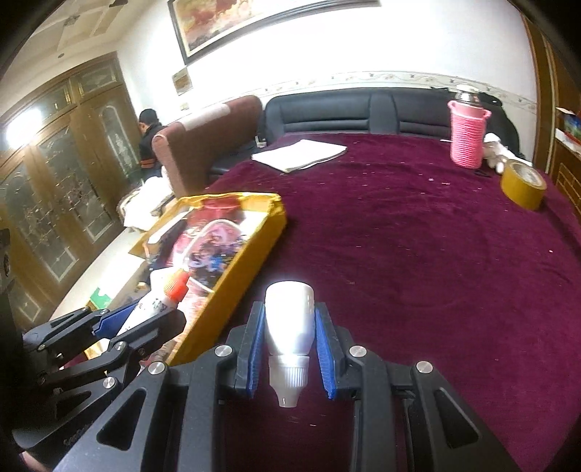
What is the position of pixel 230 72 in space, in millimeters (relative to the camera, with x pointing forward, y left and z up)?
(1478, 502, 1595)

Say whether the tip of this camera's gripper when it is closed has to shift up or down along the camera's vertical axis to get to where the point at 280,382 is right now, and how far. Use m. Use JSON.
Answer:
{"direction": "down", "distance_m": 0.025}

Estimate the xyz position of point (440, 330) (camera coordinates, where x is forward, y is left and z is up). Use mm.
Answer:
(157, -139, -72)

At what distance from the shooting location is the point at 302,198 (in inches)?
14.48

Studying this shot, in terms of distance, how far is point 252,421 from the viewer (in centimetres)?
14.0

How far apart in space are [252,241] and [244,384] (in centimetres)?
18.8

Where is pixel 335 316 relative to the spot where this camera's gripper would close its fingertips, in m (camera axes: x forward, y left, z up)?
(0.070, -0.045, -0.025)

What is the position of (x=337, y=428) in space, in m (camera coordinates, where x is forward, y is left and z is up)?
(0.124, -0.038, -0.132)

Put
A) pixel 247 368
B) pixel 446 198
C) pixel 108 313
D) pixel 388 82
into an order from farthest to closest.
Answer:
pixel 388 82, pixel 446 198, pixel 108 313, pixel 247 368

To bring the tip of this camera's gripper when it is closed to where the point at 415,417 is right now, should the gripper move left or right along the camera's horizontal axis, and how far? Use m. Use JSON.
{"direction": "right", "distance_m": 0.041}

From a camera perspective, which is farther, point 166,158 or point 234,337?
point 166,158

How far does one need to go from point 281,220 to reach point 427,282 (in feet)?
0.656

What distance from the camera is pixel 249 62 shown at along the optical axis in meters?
1.361

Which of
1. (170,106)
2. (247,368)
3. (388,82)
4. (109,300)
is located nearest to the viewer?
(247,368)

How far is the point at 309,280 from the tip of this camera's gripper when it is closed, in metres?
0.110

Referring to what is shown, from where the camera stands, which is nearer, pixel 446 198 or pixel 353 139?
pixel 446 198

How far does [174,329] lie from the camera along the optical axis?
0.128 m

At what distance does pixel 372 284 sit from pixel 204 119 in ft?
4.799

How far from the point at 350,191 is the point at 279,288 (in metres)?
0.283

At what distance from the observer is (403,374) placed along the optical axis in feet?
0.217

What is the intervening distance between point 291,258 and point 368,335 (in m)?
0.130

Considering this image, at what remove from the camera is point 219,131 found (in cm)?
133.1

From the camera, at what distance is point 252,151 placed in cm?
141.7

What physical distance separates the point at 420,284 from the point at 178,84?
272.7 centimetres

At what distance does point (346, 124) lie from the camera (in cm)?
122.6

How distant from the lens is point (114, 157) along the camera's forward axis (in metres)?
2.092

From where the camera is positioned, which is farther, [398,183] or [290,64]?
[290,64]
